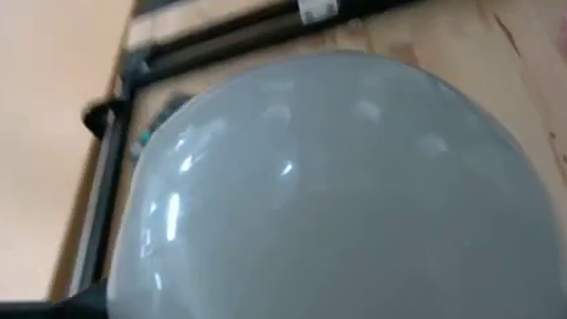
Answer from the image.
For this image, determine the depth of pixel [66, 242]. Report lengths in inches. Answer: 21.3
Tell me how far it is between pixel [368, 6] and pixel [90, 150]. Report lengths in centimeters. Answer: 47.0
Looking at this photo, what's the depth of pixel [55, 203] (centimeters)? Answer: 58.3
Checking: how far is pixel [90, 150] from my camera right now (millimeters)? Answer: 617
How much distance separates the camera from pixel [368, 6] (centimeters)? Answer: 53.4
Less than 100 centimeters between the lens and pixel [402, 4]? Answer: Yes
